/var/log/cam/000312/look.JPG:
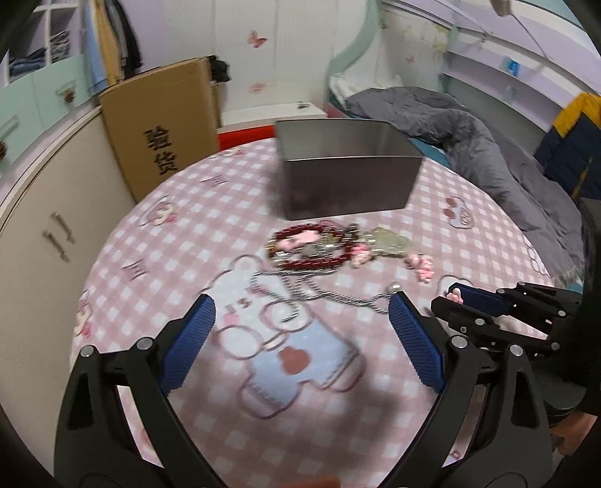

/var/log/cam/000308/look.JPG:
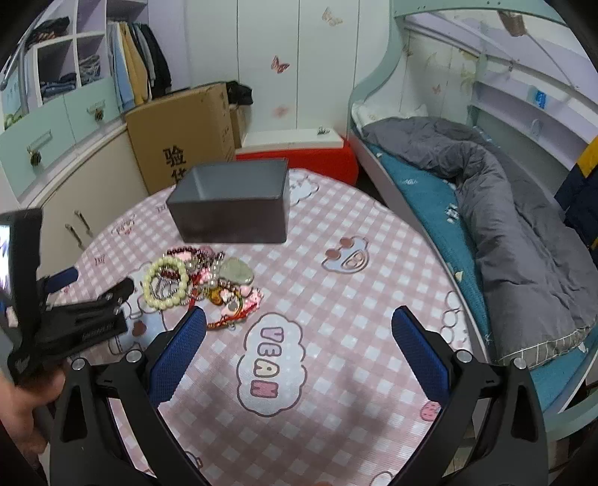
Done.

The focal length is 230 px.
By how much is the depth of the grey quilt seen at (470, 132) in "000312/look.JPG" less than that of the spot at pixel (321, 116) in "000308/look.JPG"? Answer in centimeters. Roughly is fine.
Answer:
70
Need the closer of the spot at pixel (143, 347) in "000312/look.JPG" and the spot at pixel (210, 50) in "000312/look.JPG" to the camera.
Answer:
spot at pixel (143, 347) in "000312/look.JPG"
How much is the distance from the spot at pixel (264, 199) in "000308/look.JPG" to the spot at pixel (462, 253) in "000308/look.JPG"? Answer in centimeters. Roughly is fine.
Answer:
70
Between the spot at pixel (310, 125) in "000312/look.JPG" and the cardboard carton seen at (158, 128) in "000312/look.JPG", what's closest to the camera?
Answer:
spot at pixel (310, 125) in "000312/look.JPG"
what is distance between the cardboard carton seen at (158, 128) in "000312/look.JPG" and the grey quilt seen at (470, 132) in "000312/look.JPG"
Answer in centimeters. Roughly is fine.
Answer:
132
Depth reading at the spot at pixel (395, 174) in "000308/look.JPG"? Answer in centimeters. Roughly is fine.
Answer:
99
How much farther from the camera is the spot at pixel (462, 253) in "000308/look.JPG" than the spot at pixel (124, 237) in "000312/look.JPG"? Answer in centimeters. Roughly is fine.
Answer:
42
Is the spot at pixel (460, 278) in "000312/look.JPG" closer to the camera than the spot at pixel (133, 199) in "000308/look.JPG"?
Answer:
yes
